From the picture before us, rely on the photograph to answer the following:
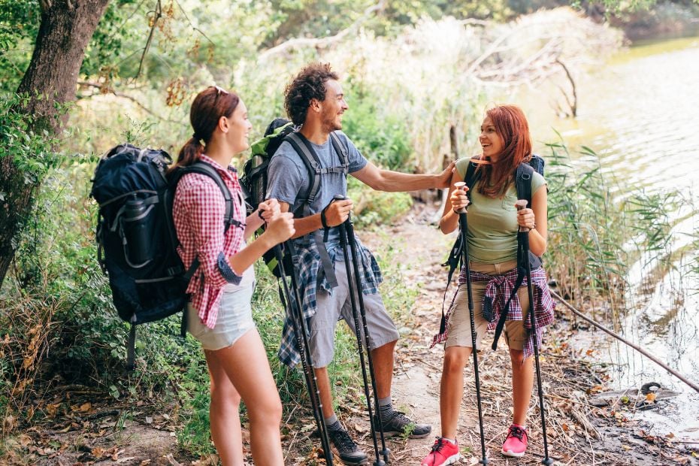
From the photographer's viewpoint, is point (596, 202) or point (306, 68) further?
point (596, 202)

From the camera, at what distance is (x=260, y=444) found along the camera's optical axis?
2.70 metres

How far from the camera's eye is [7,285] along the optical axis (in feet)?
14.9

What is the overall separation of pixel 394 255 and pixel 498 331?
3.41 meters

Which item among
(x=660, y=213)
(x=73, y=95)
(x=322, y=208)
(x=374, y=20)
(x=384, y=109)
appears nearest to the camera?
(x=322, y=208)

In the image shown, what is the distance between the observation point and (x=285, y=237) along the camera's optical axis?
259cm

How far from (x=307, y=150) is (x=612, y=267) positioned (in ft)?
13.2

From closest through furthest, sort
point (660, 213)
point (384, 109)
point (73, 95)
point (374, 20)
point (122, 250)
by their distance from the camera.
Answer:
point (122, 250)
point (73, 95)
point (660, 213)
point (384, 109)
point (374, 20)

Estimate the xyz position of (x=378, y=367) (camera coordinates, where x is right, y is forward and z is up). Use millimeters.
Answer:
(162, 3686, -751)

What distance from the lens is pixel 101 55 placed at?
6234 mm

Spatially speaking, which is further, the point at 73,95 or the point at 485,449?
the point at 73,95

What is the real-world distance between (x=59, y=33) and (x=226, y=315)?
8.82ft

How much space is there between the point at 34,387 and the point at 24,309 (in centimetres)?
49

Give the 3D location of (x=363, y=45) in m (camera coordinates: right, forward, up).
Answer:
(0.25, 11.79, 3.36)

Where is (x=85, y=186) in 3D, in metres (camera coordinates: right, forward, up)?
(-2.57, 6.40, 0.45)

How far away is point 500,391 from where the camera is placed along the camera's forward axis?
14.8 ft

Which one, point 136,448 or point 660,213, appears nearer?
point 136,448

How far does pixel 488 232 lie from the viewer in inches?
133

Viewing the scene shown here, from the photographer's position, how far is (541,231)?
3320 mm

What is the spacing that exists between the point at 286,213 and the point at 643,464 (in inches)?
102

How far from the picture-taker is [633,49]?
22234mm

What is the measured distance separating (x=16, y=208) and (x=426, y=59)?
30.9ft

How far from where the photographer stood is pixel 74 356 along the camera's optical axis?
4199 mm
